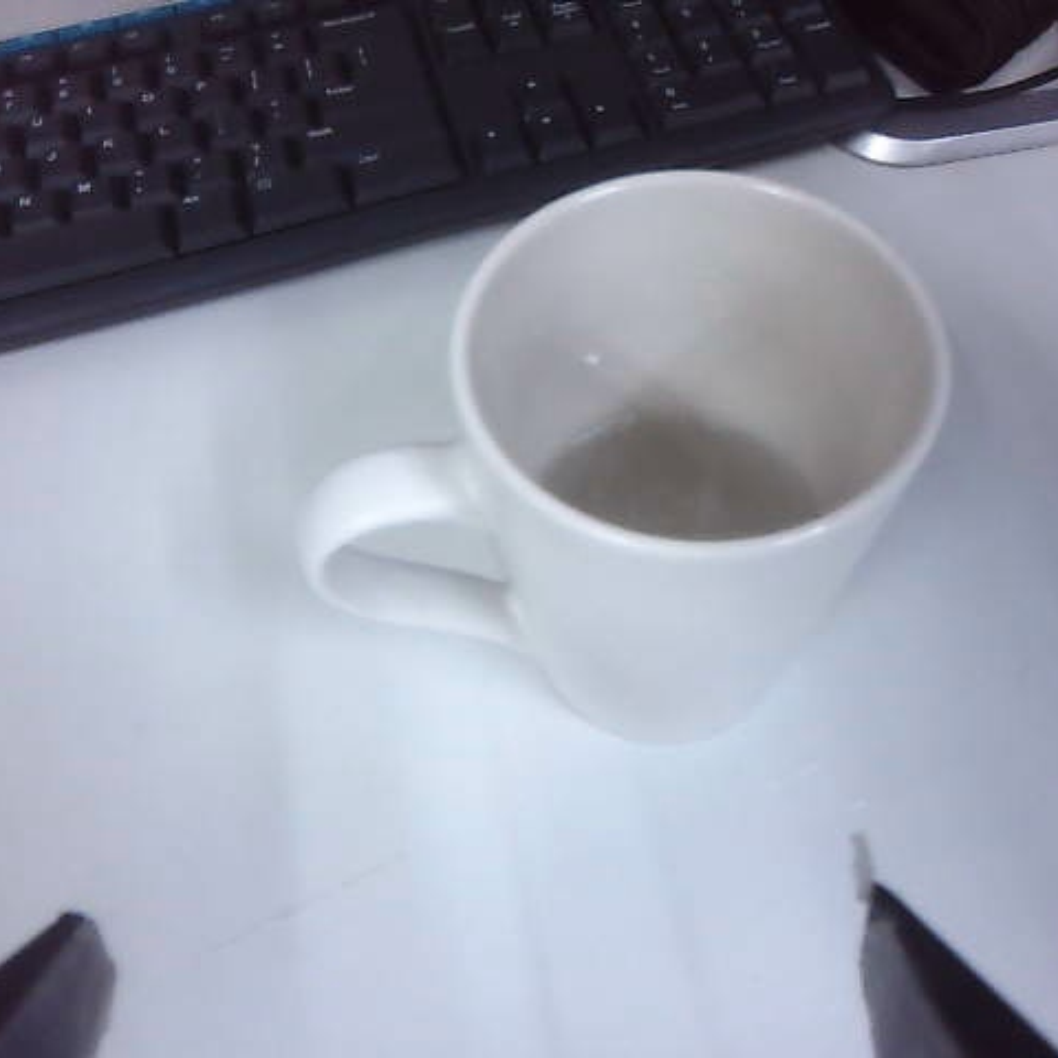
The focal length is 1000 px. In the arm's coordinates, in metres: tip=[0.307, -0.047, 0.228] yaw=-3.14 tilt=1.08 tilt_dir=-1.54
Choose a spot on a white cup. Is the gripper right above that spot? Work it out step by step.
White cup: pixel (697, 463)
Going straight down, the gripper lands: below the picture
Error right in the picture ≈ 0.036 m
Error up in the picture ≈ 0.136 m
Picture right, in the arm's axes = (cos(yaw), sin(yaw)) = (cos(-3.14), sin(-3.14)) = (-1.000, -0.002)
Picture up, in the arm's axes = (-sin(yaw), cos(yaw)) = (0.002, -1.000)
Move = error right × picture right + error up × picture up = 0.036 × (-1.000, -0.002) + 0.136 × (0.002, -1.000) = (-0.036, -0.136) m
New position = tip + move = (0.307, -0.047) + (-0.036, -0.136) = (0.271, -0.183) m
Length of the move = √((-0.036)² + (-0.136)²) = 0.141 m
Lined up (within 0.02 m)? 0.141 ≥ 0.02, so no
